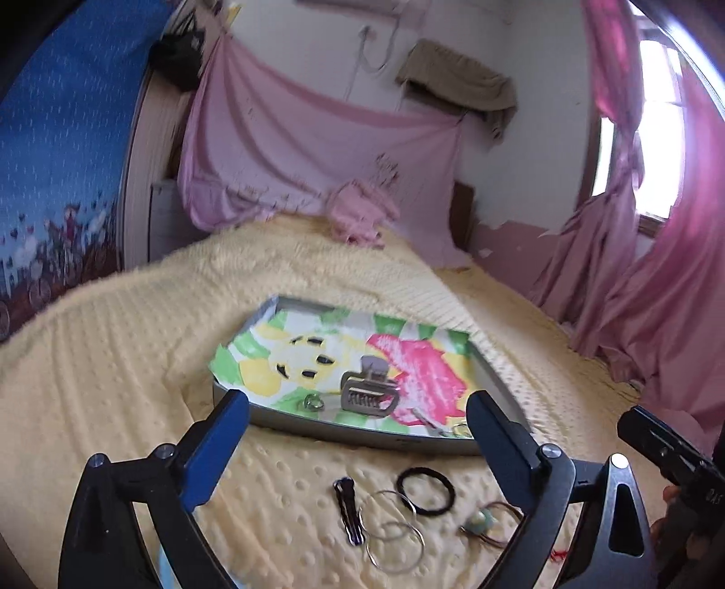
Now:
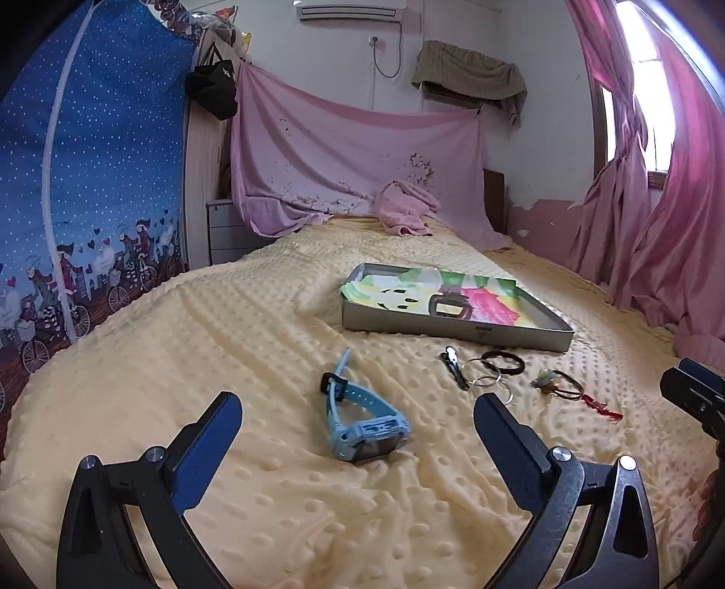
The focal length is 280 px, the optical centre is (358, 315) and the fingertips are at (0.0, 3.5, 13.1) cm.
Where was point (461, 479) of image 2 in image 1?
out of view
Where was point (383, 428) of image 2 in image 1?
out of view
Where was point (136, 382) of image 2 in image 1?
out of view
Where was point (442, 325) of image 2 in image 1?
[347, 434]
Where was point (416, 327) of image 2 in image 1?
[310, 432]
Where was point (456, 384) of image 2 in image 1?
[345, 538]
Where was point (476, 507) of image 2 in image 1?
out of view
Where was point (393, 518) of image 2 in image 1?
out of view
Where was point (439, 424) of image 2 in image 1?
out of view
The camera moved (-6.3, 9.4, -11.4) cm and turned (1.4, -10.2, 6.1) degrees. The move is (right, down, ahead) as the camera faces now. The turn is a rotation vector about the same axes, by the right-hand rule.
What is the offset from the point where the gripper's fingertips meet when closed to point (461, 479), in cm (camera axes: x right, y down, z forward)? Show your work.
Match in image 1: out of view, so can't triangulate
Depth by eye ≈ 16.1 cm
Right of the camera ≈ 7.1 cm
Down from the camera ≈ 11.3 cm
From the fingertips = (right, down, depth) - fingertips = (7.1, 11.3, 16.1) - (0.0, 3.5, 13.1) = (7.1, 7.8, 3.0) cm
Would closing now pinch that exact spot? no
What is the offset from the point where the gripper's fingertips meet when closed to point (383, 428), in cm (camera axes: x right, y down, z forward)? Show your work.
Match in image 1: out of view, so can't triangulate
Depth by eye ≈ 18.1 cm
Right of the camera ≈ 1.7 cm
Down from the camera ≈ 7.8 cm
From the fingertips = (right, down, depth) - fingertips = (1.7, 7.8, 18.1) - (0.0, 3.5, 13.1) = (1.7, 4.3, 5.0) cm
Would closing now pinch that exact spot? no
